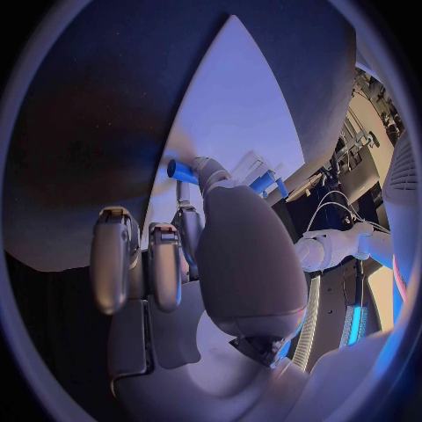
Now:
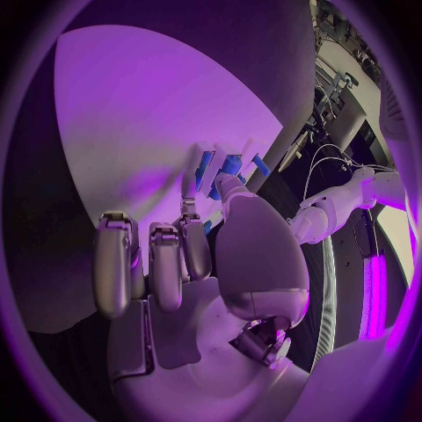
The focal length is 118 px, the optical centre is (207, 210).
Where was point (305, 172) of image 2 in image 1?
[311, 210]
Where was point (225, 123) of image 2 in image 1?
[273, 145]
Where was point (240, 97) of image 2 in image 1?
[288, 131]
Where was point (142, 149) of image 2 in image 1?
[225, 136]
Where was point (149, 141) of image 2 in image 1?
[232, 134]
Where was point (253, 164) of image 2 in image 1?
[275, 184]
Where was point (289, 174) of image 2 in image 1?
[294, 208]
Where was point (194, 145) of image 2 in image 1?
[251, 151]
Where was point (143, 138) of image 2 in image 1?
[231, 129]
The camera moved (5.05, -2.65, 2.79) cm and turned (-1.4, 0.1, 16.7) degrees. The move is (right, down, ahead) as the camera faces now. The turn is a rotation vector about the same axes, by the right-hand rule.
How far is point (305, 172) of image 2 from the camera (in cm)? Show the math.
Match in image 1: (311, 210)
Lens distortion: too large to triangulate
Estimated depth ≈ 179.6 cm
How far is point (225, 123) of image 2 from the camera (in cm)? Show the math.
Match in image 1: (273, 145)
Lens distortion: too large to triangulate
Estimated depth ≈ 12.2 cm
